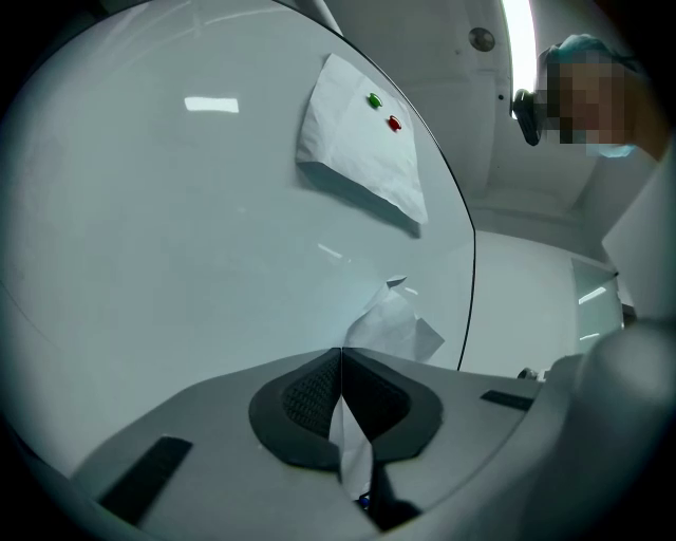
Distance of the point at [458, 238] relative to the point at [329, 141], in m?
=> Roughly 0.429 metres
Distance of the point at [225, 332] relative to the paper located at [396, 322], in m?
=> Roughly 0.147 metres
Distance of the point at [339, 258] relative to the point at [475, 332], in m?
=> Roughly 1.465 metres
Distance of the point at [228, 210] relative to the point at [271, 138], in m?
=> Roughly 0.071 metres
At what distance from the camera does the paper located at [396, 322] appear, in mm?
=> Roughly 152 millimetres
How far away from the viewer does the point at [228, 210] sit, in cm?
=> Roughly 8.5 centimetres
